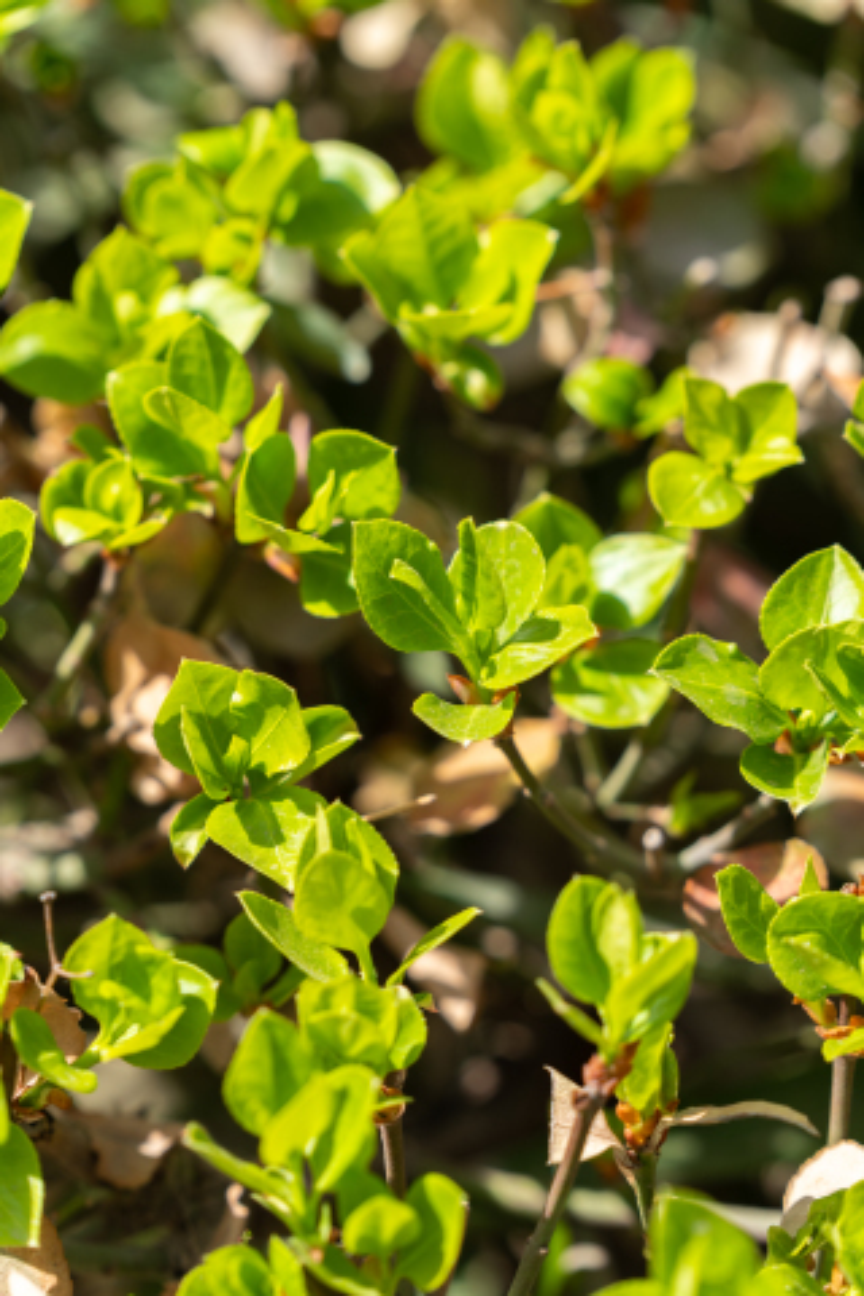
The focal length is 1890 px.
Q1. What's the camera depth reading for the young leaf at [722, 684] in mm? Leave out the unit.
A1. 321

